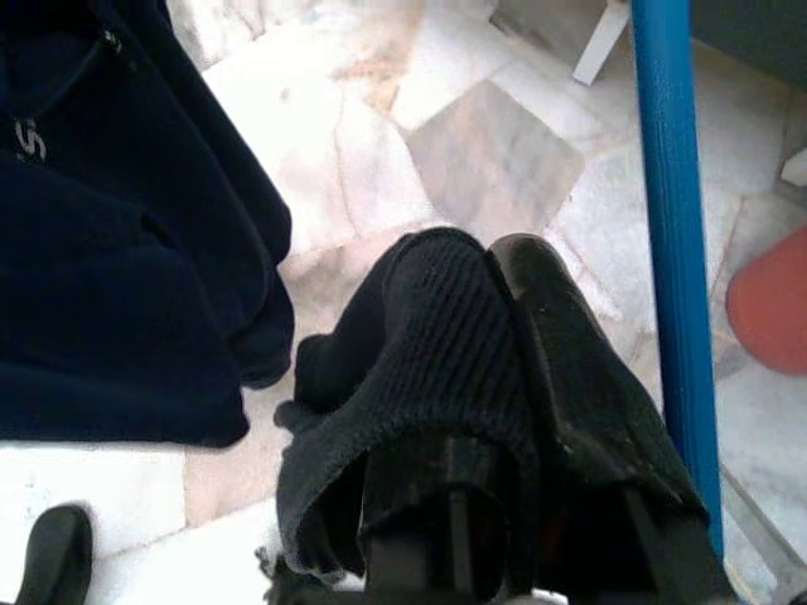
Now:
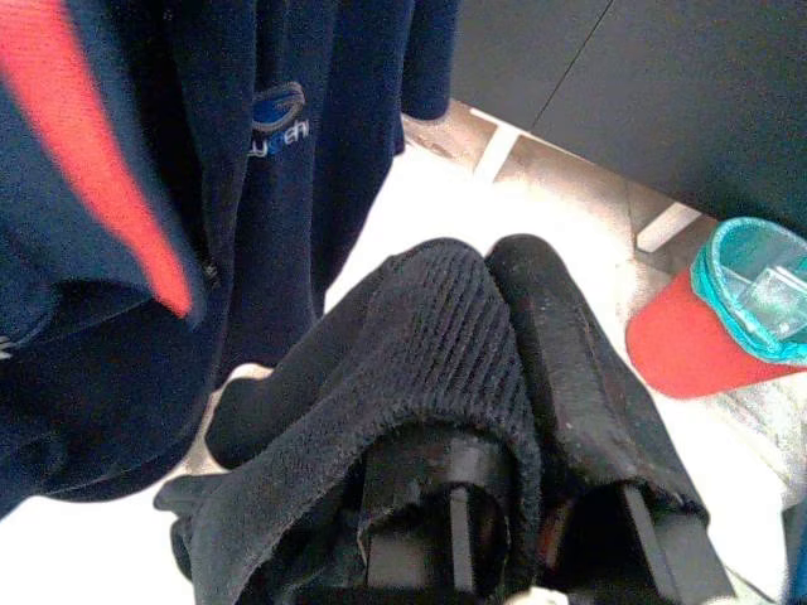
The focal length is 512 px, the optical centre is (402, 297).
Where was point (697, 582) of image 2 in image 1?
on the gripper
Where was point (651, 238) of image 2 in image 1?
[802, 169]
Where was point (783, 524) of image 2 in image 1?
out of view
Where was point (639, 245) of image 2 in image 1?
[785, 175]
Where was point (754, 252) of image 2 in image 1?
out of view
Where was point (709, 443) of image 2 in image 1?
out of view
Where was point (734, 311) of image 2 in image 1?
out of view
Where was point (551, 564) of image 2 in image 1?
on the gripper
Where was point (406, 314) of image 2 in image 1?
on the gripper
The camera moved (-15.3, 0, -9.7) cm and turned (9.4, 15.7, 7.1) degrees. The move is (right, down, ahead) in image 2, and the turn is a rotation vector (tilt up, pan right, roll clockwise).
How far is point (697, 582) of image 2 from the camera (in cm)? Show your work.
In image 1: it moves with the camera, so can't triangulate
Depth ~ 6.2 cm
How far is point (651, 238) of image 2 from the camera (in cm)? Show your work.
In image 1: (802, 169)
Lens distortion: small
With the camera's turn undone = (802, 169) rotated by (-9.4, -15.7, -7.1) degrees = (594, 235)
Disparity in x = 594 - 651 = -57 px
Pixels from centre = 594 - 402 = 192 px
Depth = (focal length * move right - pixels from centre * move ahead) / disparity = (512 * (-15.3) - 192 * (-9.7)) / (-57) = (-7833.6 - (-1862.4)) / (-57) = -5971.2 / (-57) = 104.8 cm
